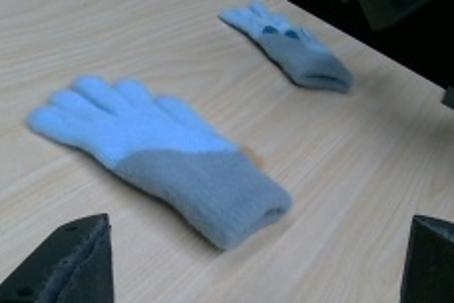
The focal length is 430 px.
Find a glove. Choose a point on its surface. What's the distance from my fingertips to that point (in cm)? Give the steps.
Where the fingertips would meet: pixel (258, 244), depth ≈ 11.4 cm
Glove: pixel (140, 130), depth ≈ 22.2 cm
Forward = object depth - fingertip depth = 22.2 - 11.4 = 10.8 cm
Right of the fingertips ≈ -5.1 cm
Down from the fingertips ≈ -5.1 cm
Distance = √(forward² + right² + down²) = √(10.8² + (-5.1)² + (-5.1)²) = 13.0 cm
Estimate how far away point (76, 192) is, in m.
0.195
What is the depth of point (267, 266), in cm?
19.9
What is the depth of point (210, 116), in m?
0.270
